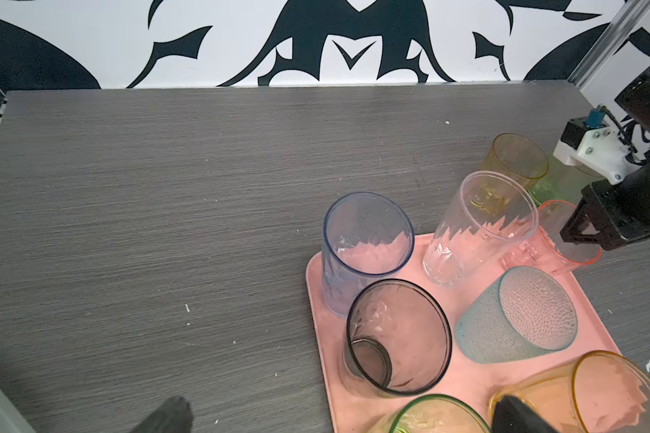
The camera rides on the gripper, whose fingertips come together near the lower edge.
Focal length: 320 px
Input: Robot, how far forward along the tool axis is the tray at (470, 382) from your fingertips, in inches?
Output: Something like 7.7 in.
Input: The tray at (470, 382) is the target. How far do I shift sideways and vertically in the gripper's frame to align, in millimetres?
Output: Move 157 mm to the right and 221 mm down.
